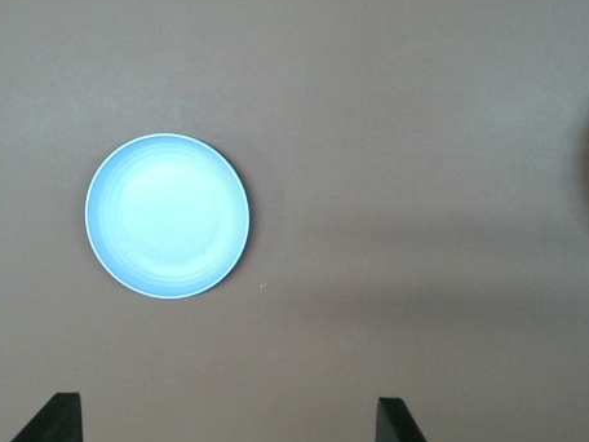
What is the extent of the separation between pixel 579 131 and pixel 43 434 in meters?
0.660

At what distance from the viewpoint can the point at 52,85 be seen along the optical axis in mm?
592

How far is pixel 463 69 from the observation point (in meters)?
0.606

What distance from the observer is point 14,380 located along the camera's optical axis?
2.071 feet

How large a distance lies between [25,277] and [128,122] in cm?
24.0

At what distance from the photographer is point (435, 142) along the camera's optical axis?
2.017 feet

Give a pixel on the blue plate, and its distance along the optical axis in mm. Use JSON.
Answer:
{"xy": [167, 217], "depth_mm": 608}

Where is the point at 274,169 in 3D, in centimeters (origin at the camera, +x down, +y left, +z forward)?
(-6.2, 2.5, 61.2)

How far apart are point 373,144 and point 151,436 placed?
1.559ft

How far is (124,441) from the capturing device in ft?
2.116

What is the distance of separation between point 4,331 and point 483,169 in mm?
640

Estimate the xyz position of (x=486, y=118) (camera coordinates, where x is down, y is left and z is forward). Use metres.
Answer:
(-0.122, -0.227, 0.613)

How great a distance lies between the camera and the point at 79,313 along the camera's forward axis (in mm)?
624

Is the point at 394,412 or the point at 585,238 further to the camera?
the point at 585,238

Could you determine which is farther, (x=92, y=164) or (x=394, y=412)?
(x=92, y=164)

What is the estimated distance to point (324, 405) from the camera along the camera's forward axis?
647 millimetres

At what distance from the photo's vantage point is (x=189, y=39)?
592 mm
